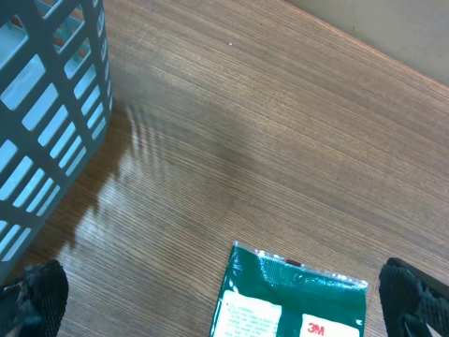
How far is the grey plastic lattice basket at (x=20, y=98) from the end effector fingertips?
0.128m.
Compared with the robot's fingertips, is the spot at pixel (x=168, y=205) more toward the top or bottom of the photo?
Top.
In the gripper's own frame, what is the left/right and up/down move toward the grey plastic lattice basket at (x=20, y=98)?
Left by 0.098m, up by 0.039m.
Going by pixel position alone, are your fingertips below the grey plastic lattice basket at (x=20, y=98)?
Yes.
